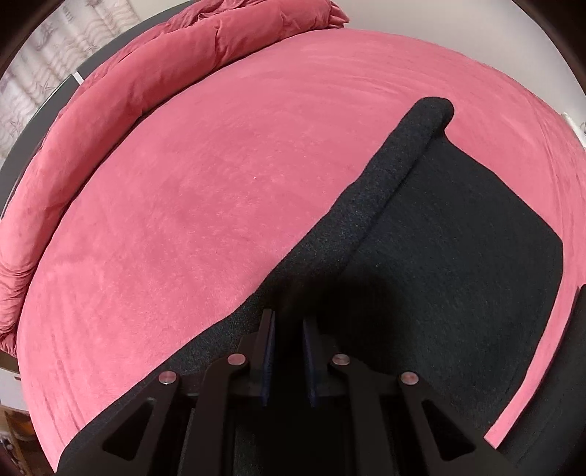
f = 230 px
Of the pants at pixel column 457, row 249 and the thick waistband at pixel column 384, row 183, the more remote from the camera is the thick waistband.
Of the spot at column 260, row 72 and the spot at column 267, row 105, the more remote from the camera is the spot at column 260, row 72.
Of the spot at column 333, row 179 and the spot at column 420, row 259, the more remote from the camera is the spot at column 333, row 179.
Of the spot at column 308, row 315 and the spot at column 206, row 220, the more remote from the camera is the spot at column 206, row 220.
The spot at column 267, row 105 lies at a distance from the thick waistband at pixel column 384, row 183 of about 18.3 cm.
